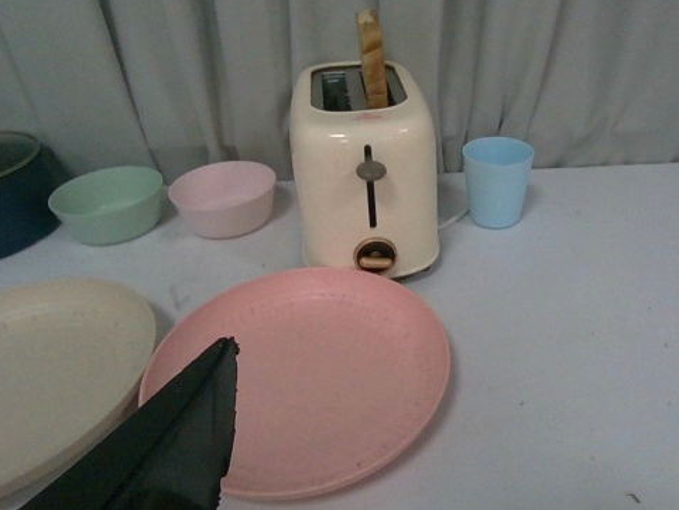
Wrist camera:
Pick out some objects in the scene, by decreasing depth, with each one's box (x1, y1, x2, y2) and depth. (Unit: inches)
- pink bowl: [168, 161, 275, 239], 27.6 in
- green bowl: [48, 167, 164, 246], 27.4 in
- blue cup: [463, 137, 534, 229], 23.3 in
- bread slice: [356, 8, 388, 109], 20.3 in
- cream toaster: [289, 61, 439, 278], 18.2 in
- pink plate: [140, 268, 450, 500], 17.8 in

